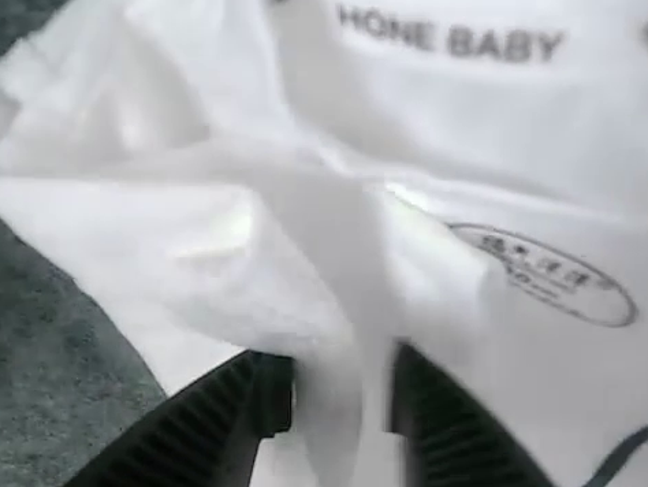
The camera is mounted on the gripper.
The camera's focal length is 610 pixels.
depth reading for the point at 133,482 ... 89 mm.
estimated 3D distance, the point at 88,313 to the point at 133,482 ... 56 mm.
the point at 88,313 depth ... 136 mm.
camera-nearest of the point at 163,162 and the point at 93,449 ... The point at 163,162.
the point at 211,393 depth estimate ... 110 mm.
viewer distance to the point at 0,387 ... 151 mm.
depth of the point at 216,437 ... 100 mm.
spatial distance the point at 163,162 to the point at 211,393 ... 42 mm.
